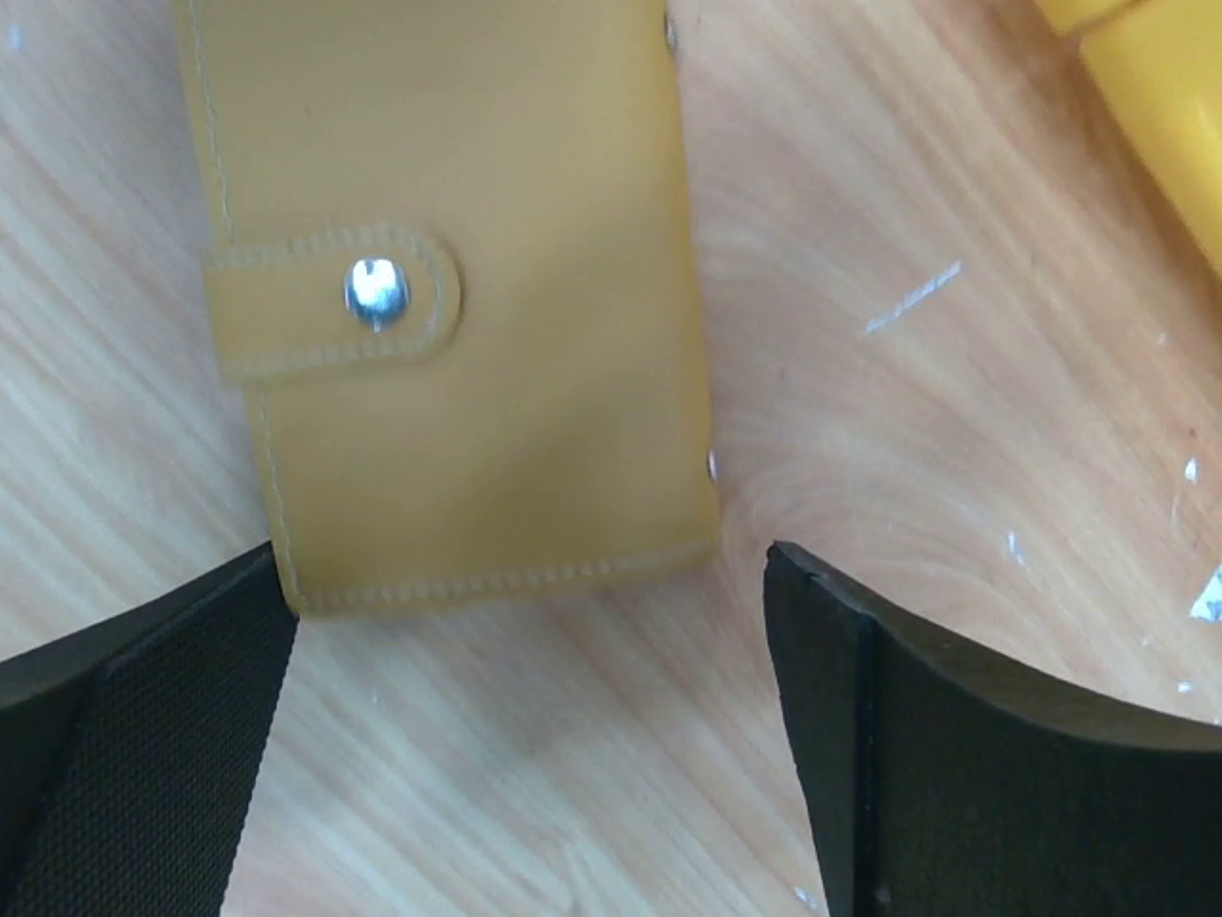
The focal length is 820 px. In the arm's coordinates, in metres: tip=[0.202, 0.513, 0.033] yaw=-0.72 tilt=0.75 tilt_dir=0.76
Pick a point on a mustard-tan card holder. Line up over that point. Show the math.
Mustard-tan card holder: at (451, 276)
Spot straight below the gripper: (532, 561)
Offset right in the picture ≈ -0.012 m
Offset up in the picture ≈ 0.049 m
Picture right, in the arm's axes = (cos(yaw), sin(yaw)) = (cos(-0.72), sin(-0.72)) = (0.752, -0.659)
Picture up, in the arm's axes = (-sin(yaw), cos(yaw)) = (0.659, 0.752)
Move = offset right × picture right + offset up × picture up = -0.012 × (0.752, -0.659) + 0.049 × (0.659, 0.752) = (0.023, 0.045) m
New position = tip + move = (0.202, 0.513) + (0.023, 0.045) = (0.225, 0.558) m
Length of the move = √(0.023² + 0.045²) = 0.051 m
Lined up before the move (within 0.02 m)? 0.051 ≥ 0.02, so no
